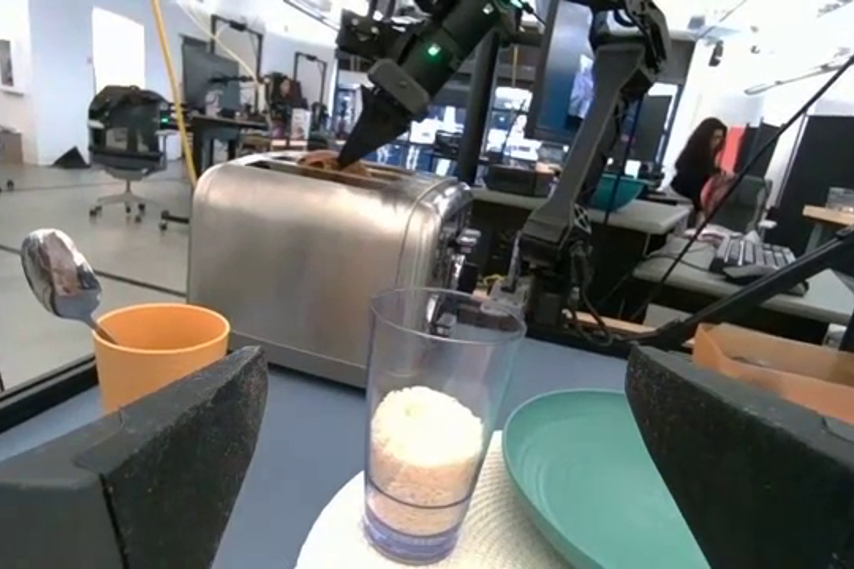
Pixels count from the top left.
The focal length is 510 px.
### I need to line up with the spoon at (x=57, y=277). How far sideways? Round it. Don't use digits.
left twenty centimetres

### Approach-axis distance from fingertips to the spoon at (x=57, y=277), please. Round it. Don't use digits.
seventeen centimetres

